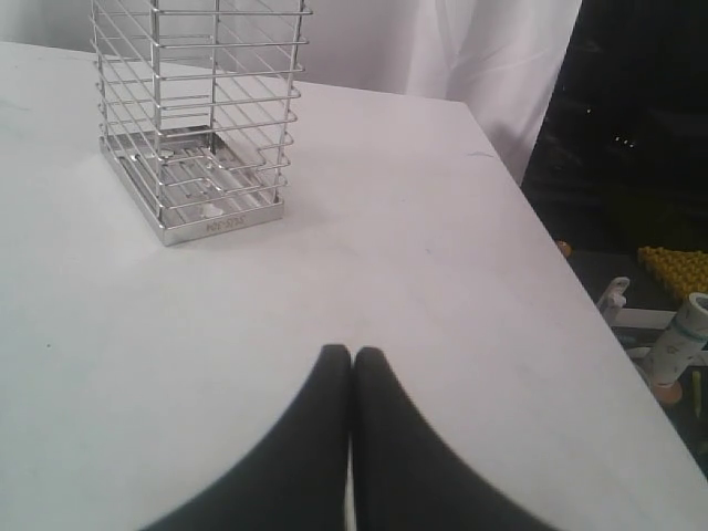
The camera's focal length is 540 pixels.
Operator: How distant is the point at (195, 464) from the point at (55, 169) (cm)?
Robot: Approx. 33 centimeters
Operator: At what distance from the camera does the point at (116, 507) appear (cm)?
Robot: Approx. 26 centimeters
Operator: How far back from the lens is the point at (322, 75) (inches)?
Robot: Approx. 31 inches
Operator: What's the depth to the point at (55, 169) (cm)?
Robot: Approx. 49 centimeters
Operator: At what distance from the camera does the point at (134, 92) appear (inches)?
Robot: Approx. 25 inches
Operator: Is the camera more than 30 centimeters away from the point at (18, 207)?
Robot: Yes
